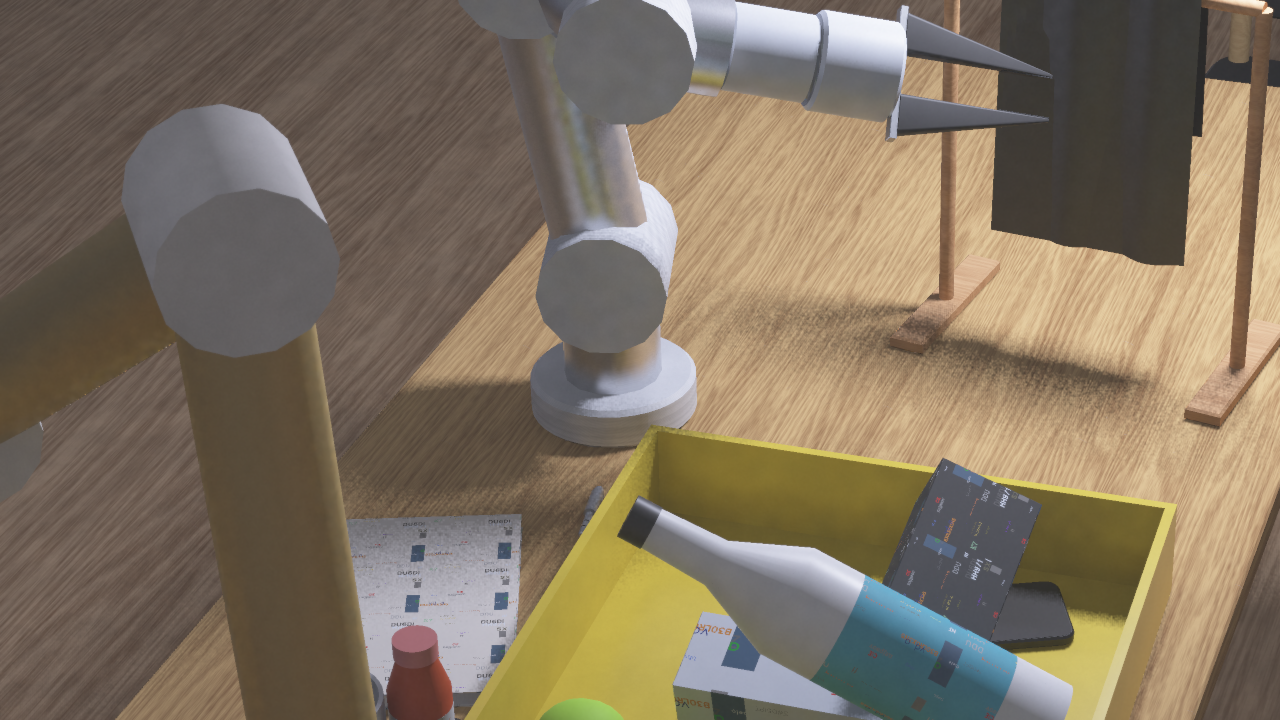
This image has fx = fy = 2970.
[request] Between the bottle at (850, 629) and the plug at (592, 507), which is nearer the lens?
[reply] the bottle
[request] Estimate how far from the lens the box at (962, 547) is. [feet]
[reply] roughly 6.5 ft
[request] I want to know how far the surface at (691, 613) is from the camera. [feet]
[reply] roughly 7.1 ft
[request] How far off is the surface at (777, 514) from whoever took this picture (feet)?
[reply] roughly 7.4 ft
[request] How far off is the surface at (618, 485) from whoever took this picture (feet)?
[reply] roughly 7.2 ft
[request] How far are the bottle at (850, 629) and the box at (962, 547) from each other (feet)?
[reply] roughly 0.5 ft
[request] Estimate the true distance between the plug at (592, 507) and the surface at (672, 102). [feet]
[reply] roughly 1.1 ft
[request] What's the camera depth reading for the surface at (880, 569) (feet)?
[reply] roughly 7.2 ft
